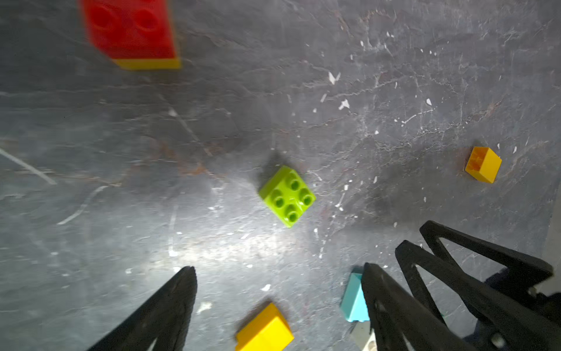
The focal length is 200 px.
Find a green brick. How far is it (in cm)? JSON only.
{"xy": [285, 193], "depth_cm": 14.4}
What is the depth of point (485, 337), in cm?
11.0
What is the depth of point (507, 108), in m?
0.267
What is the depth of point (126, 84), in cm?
11.9
